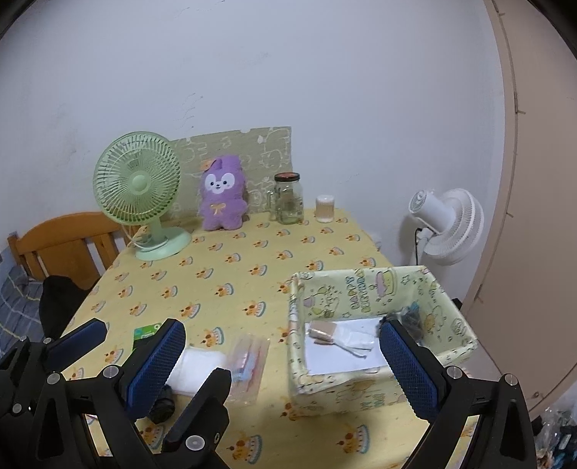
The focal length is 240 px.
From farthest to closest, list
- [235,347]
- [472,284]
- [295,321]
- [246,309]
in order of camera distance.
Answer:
[472,284] > [246,309] > [235,347] > [295,321]

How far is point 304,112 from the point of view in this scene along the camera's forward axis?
664 millimetres

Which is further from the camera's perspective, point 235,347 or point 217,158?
point 217,158

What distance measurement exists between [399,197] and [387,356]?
2.779 feet

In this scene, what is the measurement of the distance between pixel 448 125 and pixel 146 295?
3.696ft

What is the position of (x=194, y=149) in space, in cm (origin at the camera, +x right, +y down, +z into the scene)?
(-28.9, -27.1, 66.7)

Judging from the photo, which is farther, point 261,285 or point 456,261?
point 456,261

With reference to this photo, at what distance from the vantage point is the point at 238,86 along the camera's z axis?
604 mm

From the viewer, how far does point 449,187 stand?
82.8cm

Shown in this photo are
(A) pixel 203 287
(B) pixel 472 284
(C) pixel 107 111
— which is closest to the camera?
(A) pixel 203 287

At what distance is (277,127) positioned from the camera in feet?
2.219

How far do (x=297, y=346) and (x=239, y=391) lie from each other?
122mm

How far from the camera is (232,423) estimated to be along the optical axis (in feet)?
0.647

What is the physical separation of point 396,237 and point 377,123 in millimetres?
459

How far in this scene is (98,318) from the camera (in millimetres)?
336

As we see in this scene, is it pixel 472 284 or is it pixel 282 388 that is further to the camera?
pixel 472 284

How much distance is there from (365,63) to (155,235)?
84.1 cm

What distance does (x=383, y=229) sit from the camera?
876 mm

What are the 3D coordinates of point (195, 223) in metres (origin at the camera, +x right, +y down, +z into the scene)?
(-0.298, -0.040, 0.721)

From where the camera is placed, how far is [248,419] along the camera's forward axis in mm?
204

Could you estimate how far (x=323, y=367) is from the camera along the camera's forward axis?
26.1 centimetres

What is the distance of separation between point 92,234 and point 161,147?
561 millimetres

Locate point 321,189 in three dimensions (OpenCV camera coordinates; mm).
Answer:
(111, -150, 781)
